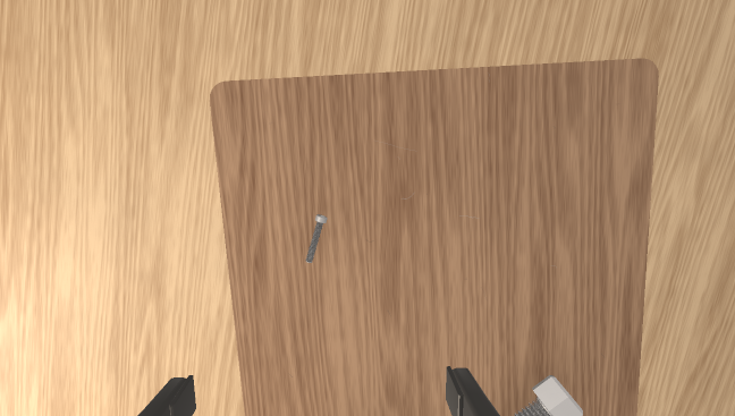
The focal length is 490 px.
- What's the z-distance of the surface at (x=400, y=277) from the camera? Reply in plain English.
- About 13.8 inches.
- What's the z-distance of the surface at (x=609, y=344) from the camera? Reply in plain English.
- About 14.4 inches.
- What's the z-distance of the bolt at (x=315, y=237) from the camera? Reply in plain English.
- About 13.2 inches.
